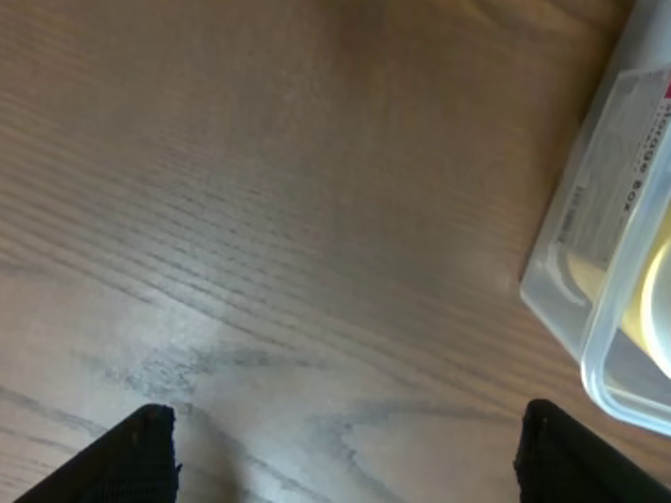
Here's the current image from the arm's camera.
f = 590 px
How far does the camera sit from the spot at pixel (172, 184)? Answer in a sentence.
The spot at pixel (172, 184) sits 276 millimetres from the camera.
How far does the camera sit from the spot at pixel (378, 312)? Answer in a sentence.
The spot at pixel (378, 312) sits 299 millimetres from the camera.
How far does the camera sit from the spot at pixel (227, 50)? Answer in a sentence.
The spot at pixel (227, 50) sits 264 millimetres from the camera.
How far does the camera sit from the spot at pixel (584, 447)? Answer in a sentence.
The spot at pixel (584, 447) sits 76 millimetres from the camera.
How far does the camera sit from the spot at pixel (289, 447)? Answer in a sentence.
The spot at pixel (289, 447) sits 312 millimetres from the camera.
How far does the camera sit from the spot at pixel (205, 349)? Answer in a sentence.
The spot at pixel (205, 349) sits 296 millimetres from the camera.
